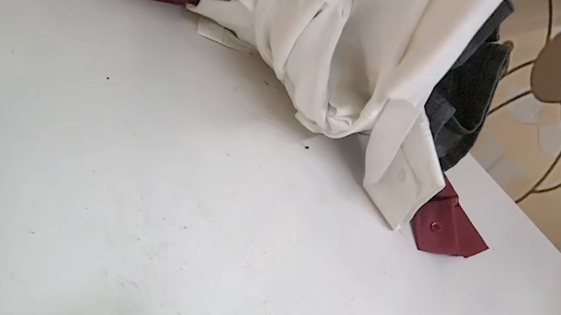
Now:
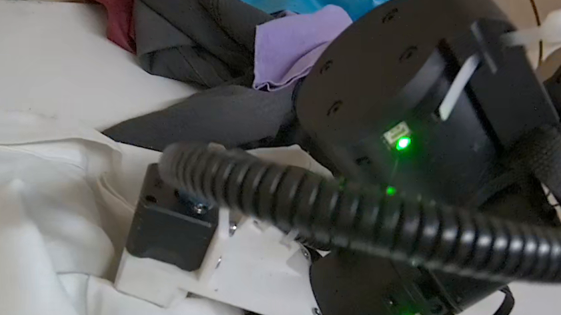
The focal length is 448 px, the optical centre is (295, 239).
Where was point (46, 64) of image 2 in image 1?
[30, 3]
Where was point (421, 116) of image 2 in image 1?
moved
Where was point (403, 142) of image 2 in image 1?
moved
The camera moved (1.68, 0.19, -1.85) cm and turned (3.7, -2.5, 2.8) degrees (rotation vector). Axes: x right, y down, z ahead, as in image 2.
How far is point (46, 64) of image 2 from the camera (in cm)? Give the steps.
Same point in image 1: (30, 3)
Lens distortion: small, but non-square pixels can throw off triangulation
Estimated depth ≈ 42.3 cm
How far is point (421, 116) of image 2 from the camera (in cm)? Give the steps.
Same point in image 1: it moved, so can't triangulate
Estimated depth ≈ 14.7 cm
